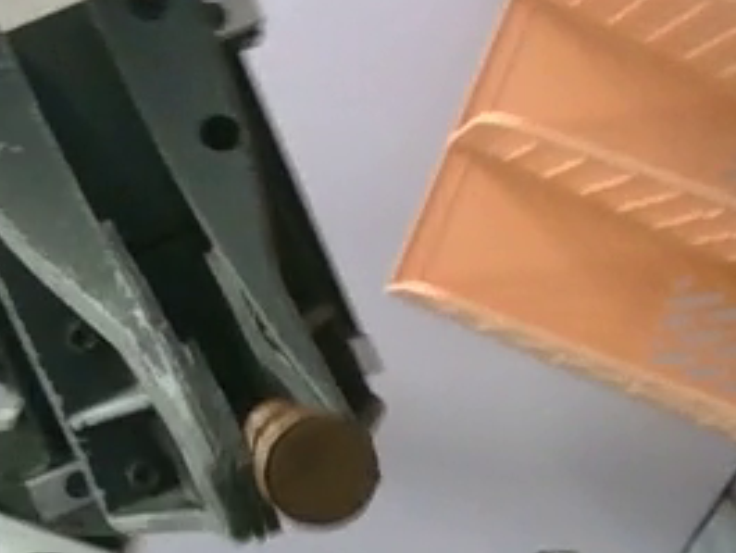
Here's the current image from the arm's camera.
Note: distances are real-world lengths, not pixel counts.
distance from point (634, 509) to point (76, 418)	598 millimetres
depth to point (634, 509)	774 millimetres
nearer to lens (point (334, 104) / point (270, 365))	Point (270, 365)
point (34, 73) depth from viewpoint	238 millimetres
camera range to point (76, 418)	236 millimetres
point (490, 434) depth (from camera)	758 millimetres
distance from camera to point (165, 343)	191 millimetres
